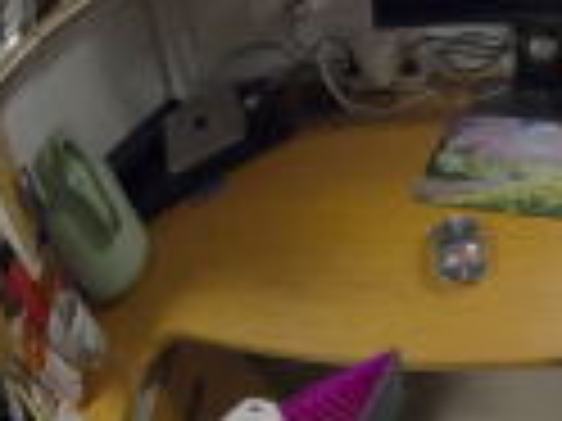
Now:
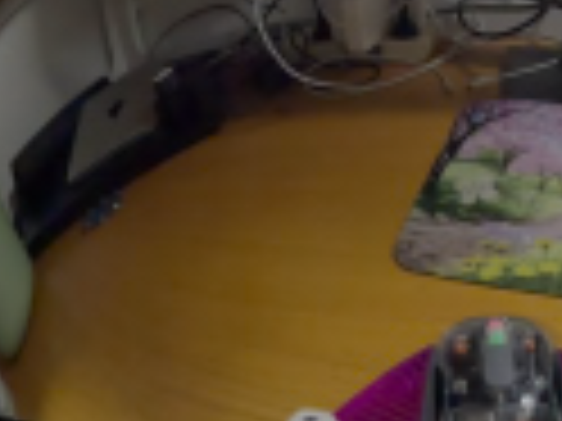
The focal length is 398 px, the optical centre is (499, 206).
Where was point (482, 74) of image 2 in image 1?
[461, 98]
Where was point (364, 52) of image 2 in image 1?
[385, 85]
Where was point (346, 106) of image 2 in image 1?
[378, 121]
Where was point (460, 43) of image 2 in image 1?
[446, 76]
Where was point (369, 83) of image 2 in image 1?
[389, 106]
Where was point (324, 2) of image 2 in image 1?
[355, 50]
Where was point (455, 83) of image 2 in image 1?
[443, 105]
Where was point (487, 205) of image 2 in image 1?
[459, 173]
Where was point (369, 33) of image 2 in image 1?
[387, 72]
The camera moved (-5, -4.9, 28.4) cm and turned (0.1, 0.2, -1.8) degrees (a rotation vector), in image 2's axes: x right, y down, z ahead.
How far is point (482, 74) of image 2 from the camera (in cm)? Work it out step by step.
Same point in image 1: (461, 98)
Lens distortion: small
Without the rotation = (461, 98) rotated by (-0.1, -0.2, 1.8) degrees = (463, 98)
Shift in y = 98 - 74 = 24 px
Pixels from centre = 98 - 206 = -108 px
Depth = (focal length * move down - pixels from centre * move ahead) / shift = (398 * (-4.9) - (-108) * 28.4) / 24 = (-1950.2 - (-3067.2)) / 24 = 1117 / 24 = 46.5 cm
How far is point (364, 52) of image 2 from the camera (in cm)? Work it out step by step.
Same point in image 1: (385, 85)
Lens distortion: too large to triangulate
Depth ≈ 47.3 cm
